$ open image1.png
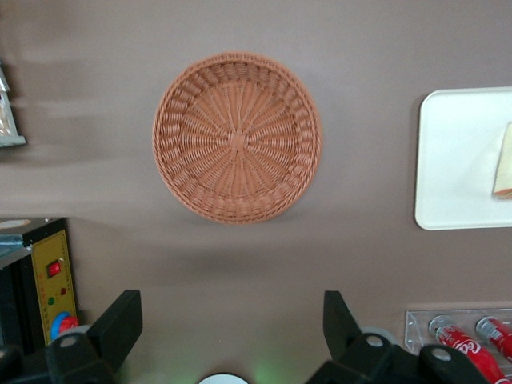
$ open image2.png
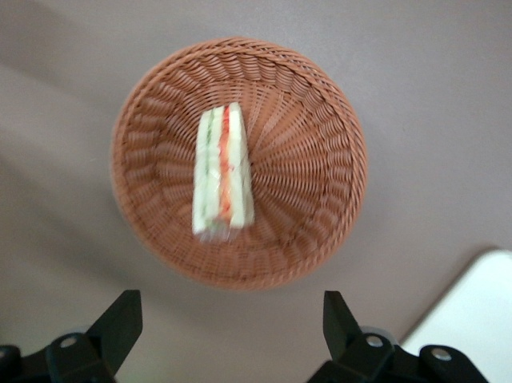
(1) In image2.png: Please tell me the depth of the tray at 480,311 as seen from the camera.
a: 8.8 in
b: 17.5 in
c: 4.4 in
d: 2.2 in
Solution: b
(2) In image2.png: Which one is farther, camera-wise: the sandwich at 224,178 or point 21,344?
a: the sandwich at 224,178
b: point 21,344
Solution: b
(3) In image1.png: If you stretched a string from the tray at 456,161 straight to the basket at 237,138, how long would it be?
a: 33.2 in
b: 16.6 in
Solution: b
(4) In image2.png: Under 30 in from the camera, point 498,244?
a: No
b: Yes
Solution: b
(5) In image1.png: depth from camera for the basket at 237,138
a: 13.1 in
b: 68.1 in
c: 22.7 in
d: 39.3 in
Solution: c
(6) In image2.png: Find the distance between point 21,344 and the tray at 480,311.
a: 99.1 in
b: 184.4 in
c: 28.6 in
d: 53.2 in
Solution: c
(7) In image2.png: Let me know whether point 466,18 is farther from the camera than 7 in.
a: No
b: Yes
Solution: b
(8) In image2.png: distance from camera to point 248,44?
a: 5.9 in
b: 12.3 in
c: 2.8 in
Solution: b
